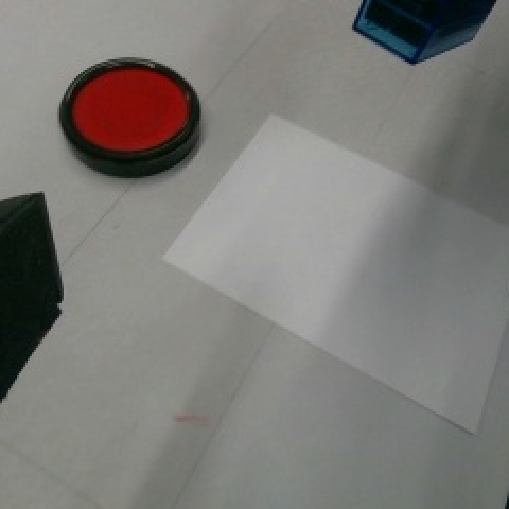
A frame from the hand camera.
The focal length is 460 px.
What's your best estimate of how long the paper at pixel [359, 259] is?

14.6 cm

